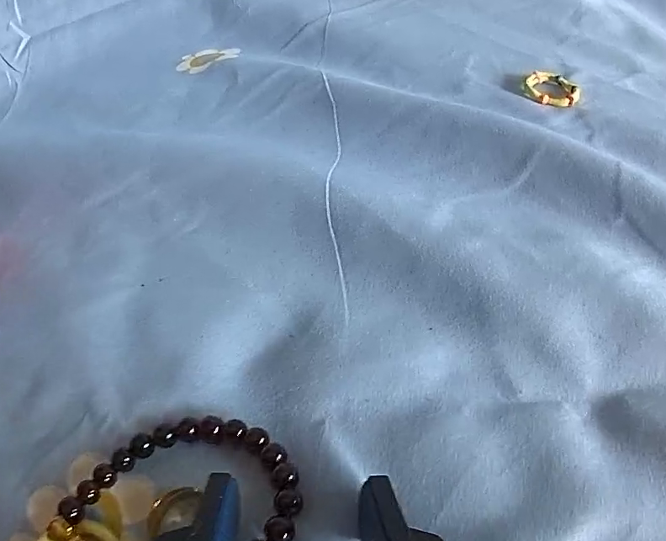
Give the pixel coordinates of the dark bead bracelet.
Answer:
[216,435]

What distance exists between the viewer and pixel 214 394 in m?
0.15

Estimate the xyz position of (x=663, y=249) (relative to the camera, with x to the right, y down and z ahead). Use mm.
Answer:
(115, -12, 154)

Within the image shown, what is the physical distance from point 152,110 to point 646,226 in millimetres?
271

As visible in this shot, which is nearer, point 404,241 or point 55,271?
point 404,241

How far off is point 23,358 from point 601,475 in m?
0.21

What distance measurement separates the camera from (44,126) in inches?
12.77

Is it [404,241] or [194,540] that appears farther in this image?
[404,241]

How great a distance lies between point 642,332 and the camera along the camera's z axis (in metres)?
0.14

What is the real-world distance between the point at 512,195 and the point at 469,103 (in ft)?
0.28

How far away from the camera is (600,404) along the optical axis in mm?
126

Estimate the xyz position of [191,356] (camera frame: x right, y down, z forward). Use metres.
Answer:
(-0.047, 0.028, 0.166)

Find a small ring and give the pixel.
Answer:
(550, 87)

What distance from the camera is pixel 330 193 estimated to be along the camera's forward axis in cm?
19.7

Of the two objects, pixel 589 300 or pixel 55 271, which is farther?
pixel 55 271

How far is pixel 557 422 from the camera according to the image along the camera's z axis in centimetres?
12.6

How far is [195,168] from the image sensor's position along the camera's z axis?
0.23 meters

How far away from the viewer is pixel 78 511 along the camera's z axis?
0.13 metres

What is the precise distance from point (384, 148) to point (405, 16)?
0.545ft

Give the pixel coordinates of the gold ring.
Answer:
(177, 508)
